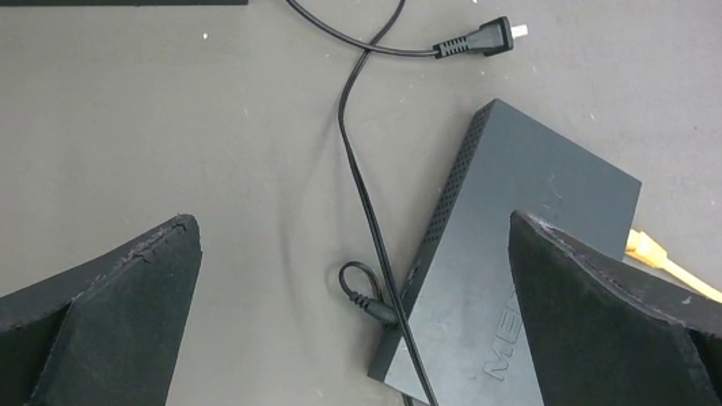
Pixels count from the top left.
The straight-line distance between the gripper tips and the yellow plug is 22.3cm.
